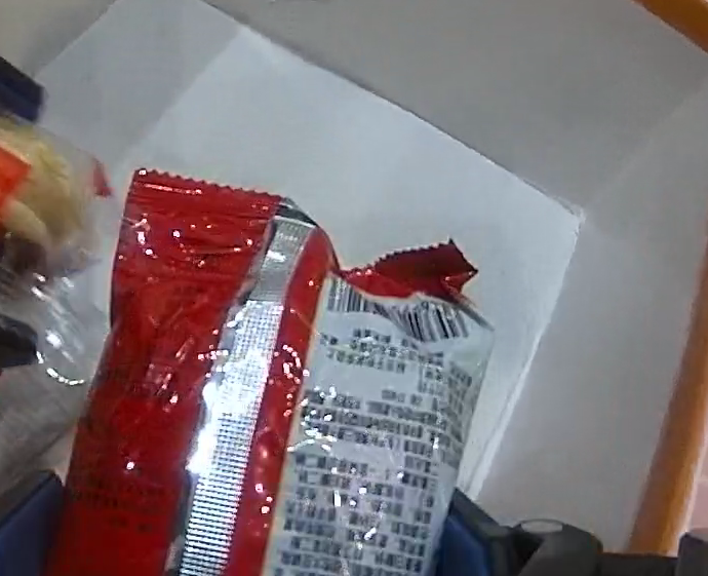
Point to the open orange-rimmed box, then give the depth in cm.
=> 701,278, 17.9 cm
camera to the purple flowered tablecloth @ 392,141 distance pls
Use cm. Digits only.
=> purple flowered tablecloth not found
How far away from the viewer does the red snack bag @ 281,414 sit? Use cm. Digits only.
=> 13.8
